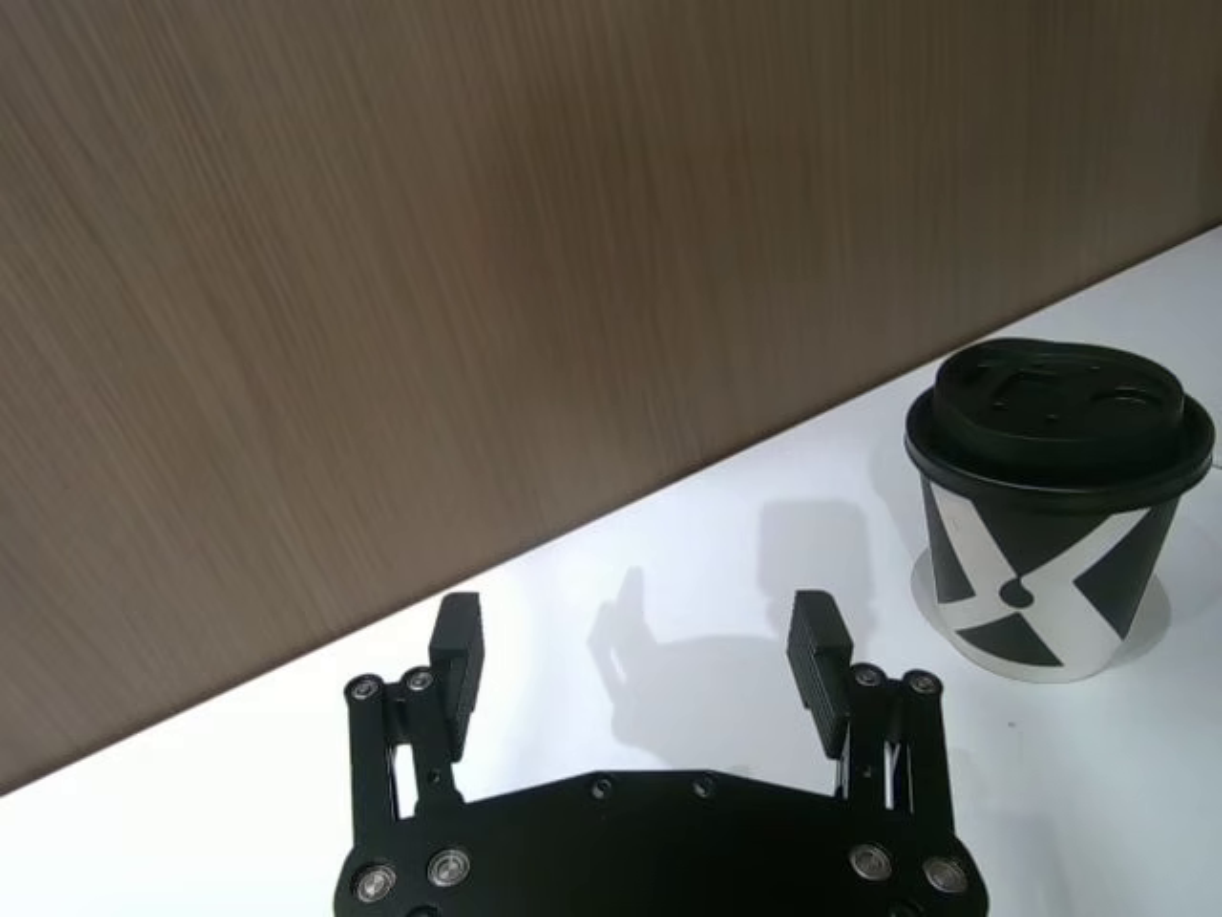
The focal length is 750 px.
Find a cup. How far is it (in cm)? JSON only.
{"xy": [1058, 453], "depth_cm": 21.4}
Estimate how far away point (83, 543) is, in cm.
31.1
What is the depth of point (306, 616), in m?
0.371
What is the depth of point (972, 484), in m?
0.224
